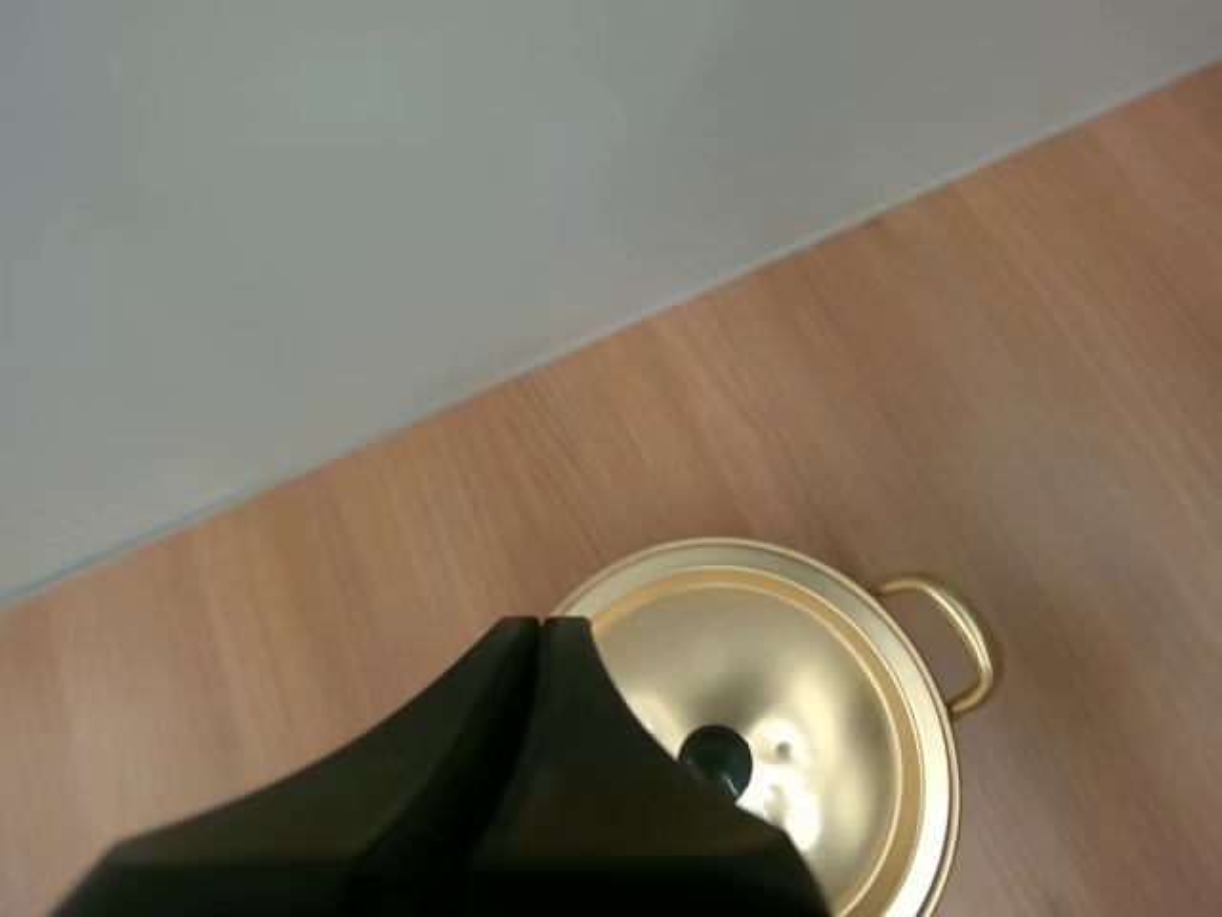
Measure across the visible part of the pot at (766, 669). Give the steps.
True span ≈ 14.1 cm
Edge pixels: (678, 542), (958, 816)
Span in the image = √((958 − 678)² + (816 − 542)²) = 392 px
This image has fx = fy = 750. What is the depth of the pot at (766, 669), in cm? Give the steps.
Depth = focal length × true span / span in the image = 750 × 14.1 / 392 = 27.0 cm
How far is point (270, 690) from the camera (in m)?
0.376
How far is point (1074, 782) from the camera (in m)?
0.320
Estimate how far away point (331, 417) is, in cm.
36.4
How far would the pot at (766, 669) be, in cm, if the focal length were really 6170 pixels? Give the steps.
Depth = focal length × true span / span in the image = 6170 × 14.1 / 392 = 221.9 cm
